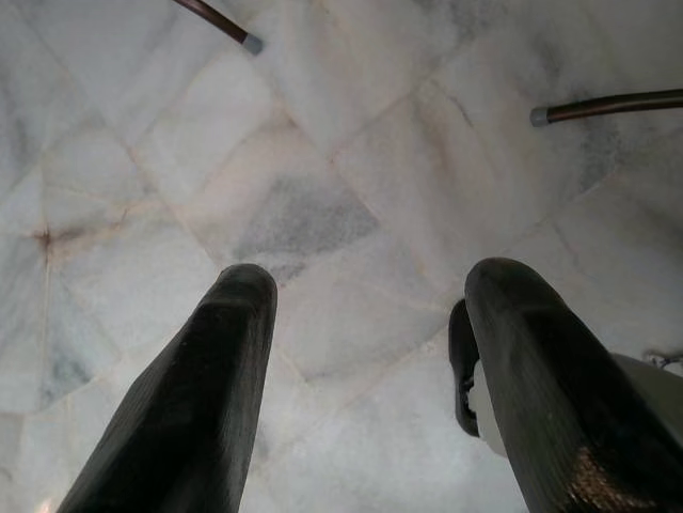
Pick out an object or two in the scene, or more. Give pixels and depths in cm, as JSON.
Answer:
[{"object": "pale marble floor", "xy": [320, 160], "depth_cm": 67.7}]

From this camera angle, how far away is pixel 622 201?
609 millimetres

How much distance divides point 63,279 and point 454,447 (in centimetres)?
69.8

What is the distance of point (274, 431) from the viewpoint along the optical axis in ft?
2.193

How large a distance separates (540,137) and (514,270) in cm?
61.6

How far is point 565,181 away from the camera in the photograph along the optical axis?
0.621m

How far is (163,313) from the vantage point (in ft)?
2.326

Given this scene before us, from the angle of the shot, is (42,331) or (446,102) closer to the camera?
(446,102)

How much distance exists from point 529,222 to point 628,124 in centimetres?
19.5

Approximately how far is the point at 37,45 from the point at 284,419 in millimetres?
819

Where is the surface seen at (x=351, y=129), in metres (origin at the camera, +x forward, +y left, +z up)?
(0.672, -0.009, 0.196)

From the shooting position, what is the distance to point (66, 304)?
0.742m

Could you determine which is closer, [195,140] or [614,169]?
[614,169]

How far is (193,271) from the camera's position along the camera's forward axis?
0.703m

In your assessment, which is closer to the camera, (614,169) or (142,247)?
(614,169)

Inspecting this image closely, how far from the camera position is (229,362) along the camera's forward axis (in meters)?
0.063

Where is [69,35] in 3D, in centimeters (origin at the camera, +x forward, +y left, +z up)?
(79.2, 50.9, 40.7)

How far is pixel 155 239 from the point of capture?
2.353 ft
